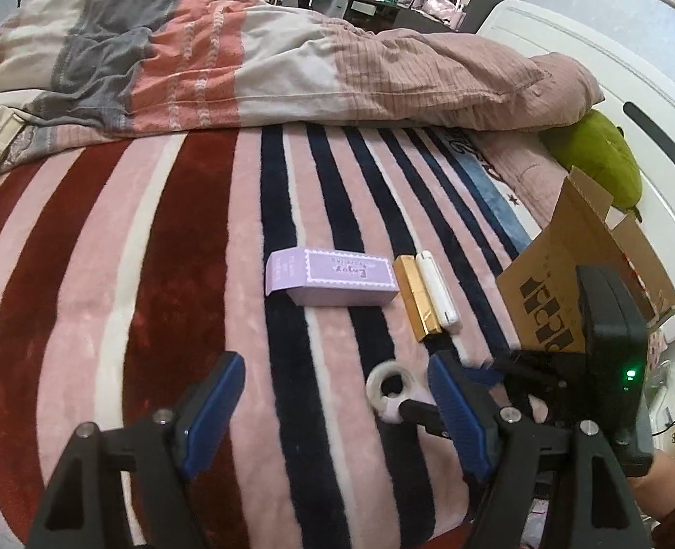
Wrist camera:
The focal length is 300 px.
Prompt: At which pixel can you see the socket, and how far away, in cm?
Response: I don't see the socket anywhere in the frame.

Prompt: More than 20cm between the camera and the white bar at pixel (437, 294)? (Y/N)
Response: Y

Prompt: Which one is closer up, the purple box at pixel (331, 277) or the surface at (477, 185)? Answer in a sentence.
Response: The purple box at pixel (331, 277) is in front.

Prompt: Quick one: the surface at (344, 515) or the surface at (480, 458), which is farther out from the camera? Answer in a sentence.
Response: It's the surface at (344, 515).

Prompt: At which pixel can you see the brown cardboard box, and how far away, in cm?
Response: (556, 258), 25cm

Prompt: Does the photo show a rumpled duvet? (Y/N)
Response: Y

